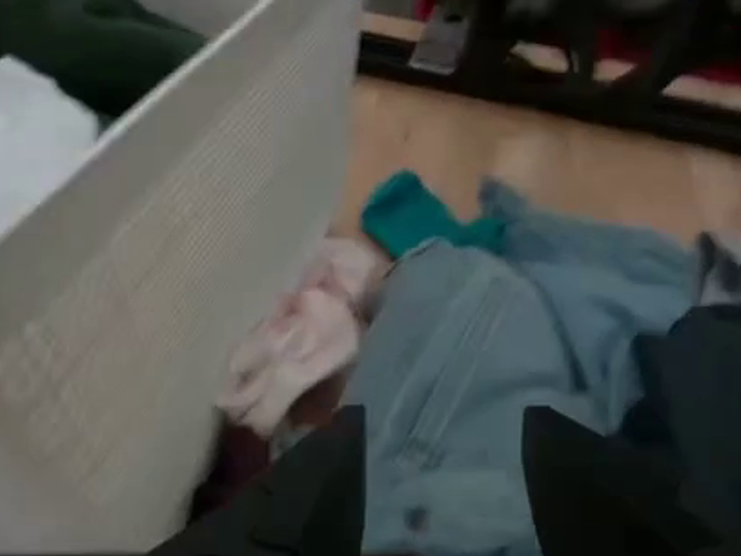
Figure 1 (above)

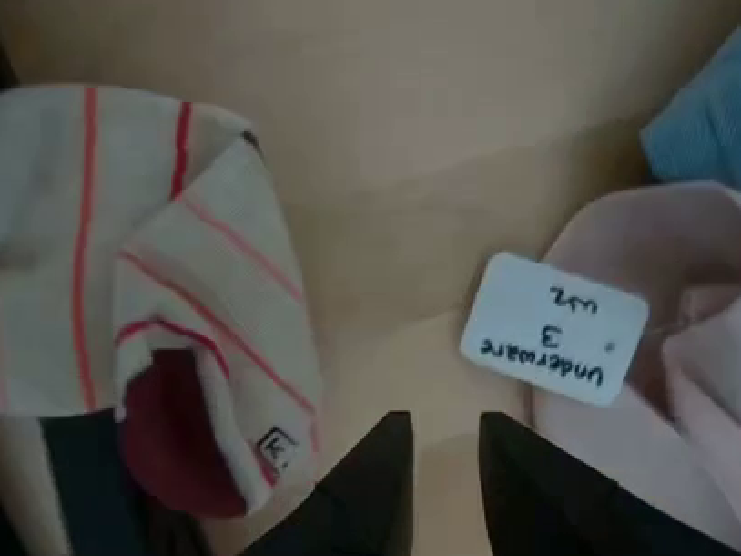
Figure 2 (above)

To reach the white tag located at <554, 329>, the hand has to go right.
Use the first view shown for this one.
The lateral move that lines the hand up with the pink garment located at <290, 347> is 2.6 inches to the left.
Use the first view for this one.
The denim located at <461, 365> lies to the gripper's right.
